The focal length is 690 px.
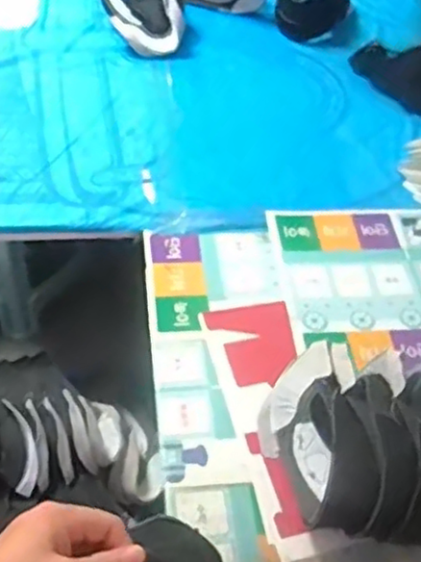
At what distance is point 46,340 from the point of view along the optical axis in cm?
195.2

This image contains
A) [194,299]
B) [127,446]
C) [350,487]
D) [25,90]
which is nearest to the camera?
[350,487]

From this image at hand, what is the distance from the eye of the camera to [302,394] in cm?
100.3

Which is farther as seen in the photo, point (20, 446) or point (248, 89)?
point (248, 89)

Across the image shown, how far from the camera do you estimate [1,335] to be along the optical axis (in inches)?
73.60

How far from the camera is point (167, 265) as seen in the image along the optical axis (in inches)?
46.66

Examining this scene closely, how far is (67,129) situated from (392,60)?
2.499ft

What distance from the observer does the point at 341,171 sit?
1.373m

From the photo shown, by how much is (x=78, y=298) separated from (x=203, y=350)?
92.1cm

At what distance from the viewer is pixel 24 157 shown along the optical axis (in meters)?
1.329

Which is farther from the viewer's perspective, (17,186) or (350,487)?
(17,186)

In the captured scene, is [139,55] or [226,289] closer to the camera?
[226,289]

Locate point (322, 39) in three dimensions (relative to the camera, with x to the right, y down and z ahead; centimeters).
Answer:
(27.2, -58.7, 169.2)

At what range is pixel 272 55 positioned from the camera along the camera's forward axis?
1618 mm

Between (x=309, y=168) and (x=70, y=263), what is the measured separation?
0.849 m

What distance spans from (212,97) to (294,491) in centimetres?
88.5

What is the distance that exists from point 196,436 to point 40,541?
55.6cm

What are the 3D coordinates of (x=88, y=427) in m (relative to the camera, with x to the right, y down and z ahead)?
(-0.212, 0.255, 1.186)

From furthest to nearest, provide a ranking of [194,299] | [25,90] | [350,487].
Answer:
1. [25,90]
2. [194,299]
3. [350,487]

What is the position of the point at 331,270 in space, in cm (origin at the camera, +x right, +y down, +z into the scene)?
(20.8, -1.7, 119.5)

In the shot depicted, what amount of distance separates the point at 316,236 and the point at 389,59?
1.939 feet

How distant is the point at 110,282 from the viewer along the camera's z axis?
1864 millimetres

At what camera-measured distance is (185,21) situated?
158.2 centimetres
